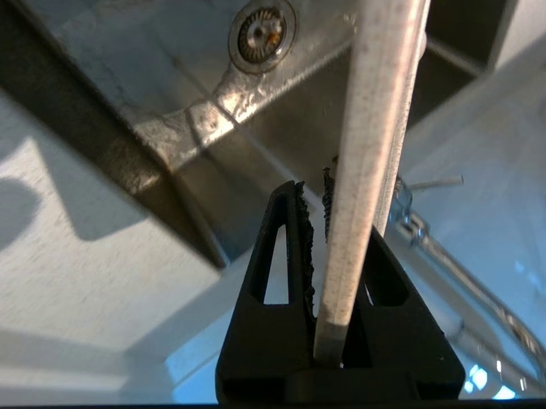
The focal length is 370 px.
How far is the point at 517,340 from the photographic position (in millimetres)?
405

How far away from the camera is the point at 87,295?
0.350m

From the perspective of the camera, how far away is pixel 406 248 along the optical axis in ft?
1.737

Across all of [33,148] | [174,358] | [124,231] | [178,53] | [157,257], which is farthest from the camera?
[174,358]

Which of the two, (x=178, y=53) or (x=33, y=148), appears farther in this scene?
(x=178, y=53)

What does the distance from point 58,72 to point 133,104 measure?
113 mm

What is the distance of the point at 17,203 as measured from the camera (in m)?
0.247

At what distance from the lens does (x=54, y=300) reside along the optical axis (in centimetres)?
32.9

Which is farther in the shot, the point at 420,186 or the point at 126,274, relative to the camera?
the point at 420,186

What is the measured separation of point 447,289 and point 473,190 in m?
0.178

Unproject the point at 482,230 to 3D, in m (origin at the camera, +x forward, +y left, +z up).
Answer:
(0.548, -0.318, -0.039)

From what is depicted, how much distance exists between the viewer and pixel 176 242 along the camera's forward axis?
0.377 metres

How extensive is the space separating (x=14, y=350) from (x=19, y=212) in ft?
0.474

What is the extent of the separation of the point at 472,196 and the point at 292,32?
1.261 ft

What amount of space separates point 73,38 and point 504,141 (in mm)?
651

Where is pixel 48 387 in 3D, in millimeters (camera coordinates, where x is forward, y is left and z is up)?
(336, 209, -170)

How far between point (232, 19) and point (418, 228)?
381mm

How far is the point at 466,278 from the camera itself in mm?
469

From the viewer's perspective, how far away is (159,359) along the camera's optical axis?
0.532 meters

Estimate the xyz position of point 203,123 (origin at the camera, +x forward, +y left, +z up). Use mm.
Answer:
(573, 110, 127)

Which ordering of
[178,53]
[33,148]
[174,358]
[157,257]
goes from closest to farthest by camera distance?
[33,148]
[157,257]
[178,53]
[174,358]

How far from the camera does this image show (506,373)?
0.986ft

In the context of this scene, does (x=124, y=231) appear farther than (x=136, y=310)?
No
